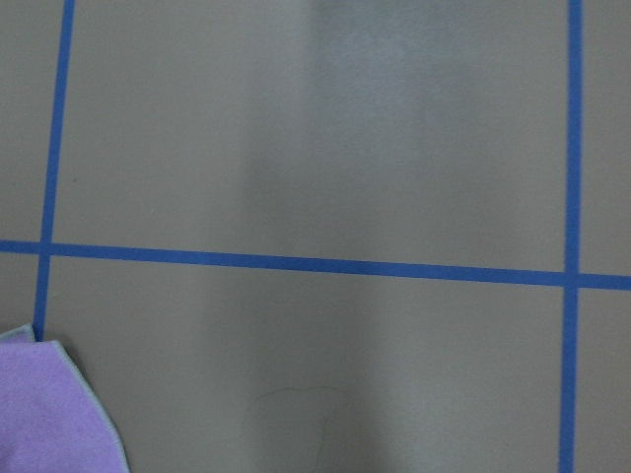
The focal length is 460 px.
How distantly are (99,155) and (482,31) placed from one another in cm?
31.1

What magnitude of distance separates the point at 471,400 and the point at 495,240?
114mm

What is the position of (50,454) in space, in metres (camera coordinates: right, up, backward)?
(-0.207, -0.171, -0.353)

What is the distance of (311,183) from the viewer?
345mm

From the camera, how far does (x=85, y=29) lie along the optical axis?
1.232 ft

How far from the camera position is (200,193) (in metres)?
0.355

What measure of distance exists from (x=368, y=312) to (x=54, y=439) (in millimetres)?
263

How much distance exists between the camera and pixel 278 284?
1.126ft

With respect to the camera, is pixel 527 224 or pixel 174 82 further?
pixel 174 82

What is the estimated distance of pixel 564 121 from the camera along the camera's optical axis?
0.325 meters

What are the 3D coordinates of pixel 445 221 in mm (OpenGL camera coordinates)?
(93, 10, -331)

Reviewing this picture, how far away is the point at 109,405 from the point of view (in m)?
0.355

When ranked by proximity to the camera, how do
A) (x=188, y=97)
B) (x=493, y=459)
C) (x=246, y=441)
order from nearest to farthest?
(x=493, y=459) → (x=246, y=441) → (x=188, y=97)

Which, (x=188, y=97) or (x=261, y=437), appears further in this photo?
(x=188, y=97)

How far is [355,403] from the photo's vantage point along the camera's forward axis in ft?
1.086

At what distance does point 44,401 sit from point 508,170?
0.391 m

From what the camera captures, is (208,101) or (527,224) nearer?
(527,224)

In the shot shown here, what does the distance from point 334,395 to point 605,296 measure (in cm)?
20.2

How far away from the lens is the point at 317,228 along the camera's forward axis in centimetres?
34.2

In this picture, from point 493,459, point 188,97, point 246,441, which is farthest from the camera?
point 188,97

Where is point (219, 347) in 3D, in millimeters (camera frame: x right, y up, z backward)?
(-74, -85, -346)

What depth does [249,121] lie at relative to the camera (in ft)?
1.159

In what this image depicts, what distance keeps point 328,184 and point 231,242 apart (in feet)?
0.285
